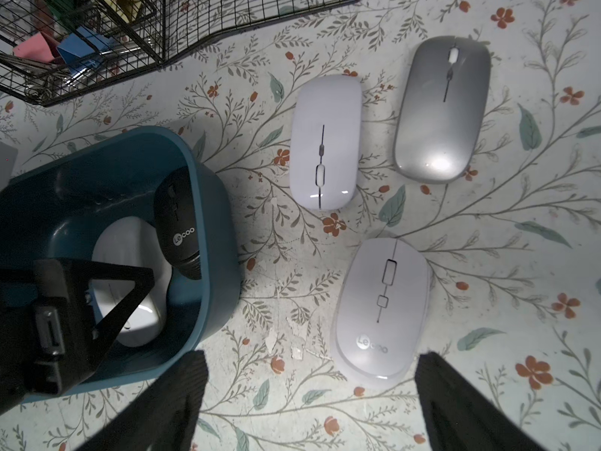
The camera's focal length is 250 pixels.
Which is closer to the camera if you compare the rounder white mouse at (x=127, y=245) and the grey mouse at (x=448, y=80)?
The grey mouse
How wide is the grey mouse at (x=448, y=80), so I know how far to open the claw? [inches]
About 2 inches
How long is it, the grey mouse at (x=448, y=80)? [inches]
About 4 inches
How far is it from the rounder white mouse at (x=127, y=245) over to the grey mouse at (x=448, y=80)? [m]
About 0.29 meters
